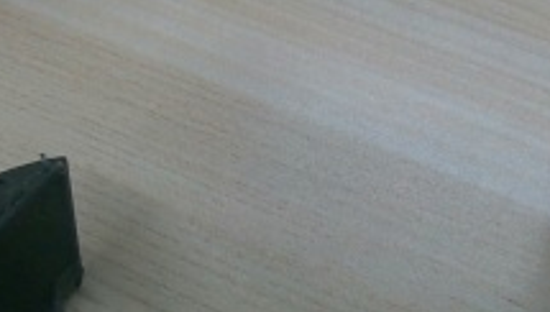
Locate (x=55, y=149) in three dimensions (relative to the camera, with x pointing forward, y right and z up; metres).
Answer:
(0.110, -0.043, 0.001)

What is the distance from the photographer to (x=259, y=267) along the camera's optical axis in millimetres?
98

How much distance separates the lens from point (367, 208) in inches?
4.01

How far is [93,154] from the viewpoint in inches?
4.29

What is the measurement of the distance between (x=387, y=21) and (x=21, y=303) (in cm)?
8.9

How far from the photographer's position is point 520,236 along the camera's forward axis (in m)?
0.098

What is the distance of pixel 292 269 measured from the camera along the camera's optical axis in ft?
0.320

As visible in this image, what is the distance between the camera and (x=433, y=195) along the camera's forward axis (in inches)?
4.03

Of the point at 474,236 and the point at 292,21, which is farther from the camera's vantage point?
the point at 292,21

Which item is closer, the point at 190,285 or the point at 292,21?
the point at 190,285

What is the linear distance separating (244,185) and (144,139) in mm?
22

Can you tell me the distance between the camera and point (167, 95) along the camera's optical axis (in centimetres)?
11.4

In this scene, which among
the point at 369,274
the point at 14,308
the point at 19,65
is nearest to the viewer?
the point at 14,308

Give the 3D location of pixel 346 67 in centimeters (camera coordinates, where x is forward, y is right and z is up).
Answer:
(11.6, 1.5, 1.9)

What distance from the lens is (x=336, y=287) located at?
0.096 meters

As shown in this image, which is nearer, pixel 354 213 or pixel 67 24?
pixel 354 213

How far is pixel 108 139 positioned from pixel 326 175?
4.3 cm

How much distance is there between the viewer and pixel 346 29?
120 millimetres

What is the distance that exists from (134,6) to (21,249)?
7.1 cm

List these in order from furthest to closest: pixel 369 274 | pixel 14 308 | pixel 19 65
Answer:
pixel 19 65, pixel 369 274, pixel 14 308

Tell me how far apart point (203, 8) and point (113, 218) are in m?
0.051

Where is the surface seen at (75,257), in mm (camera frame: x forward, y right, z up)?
(87, -31, -16)
